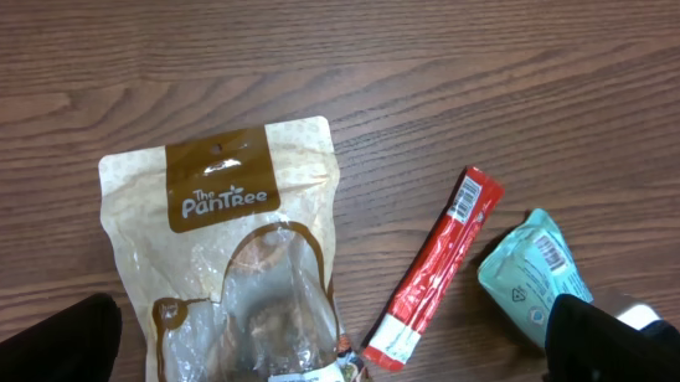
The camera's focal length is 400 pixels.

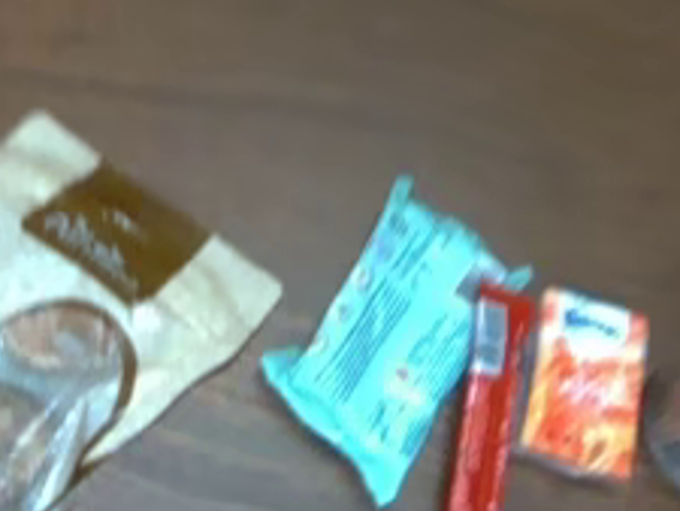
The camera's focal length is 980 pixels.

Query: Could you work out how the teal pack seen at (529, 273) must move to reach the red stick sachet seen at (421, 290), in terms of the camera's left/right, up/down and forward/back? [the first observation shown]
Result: Left by 77mm; down by 12mm; forward by 1mm
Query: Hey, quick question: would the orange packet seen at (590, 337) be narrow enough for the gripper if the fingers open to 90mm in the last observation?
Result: Yep
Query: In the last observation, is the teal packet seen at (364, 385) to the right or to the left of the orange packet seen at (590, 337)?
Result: Left
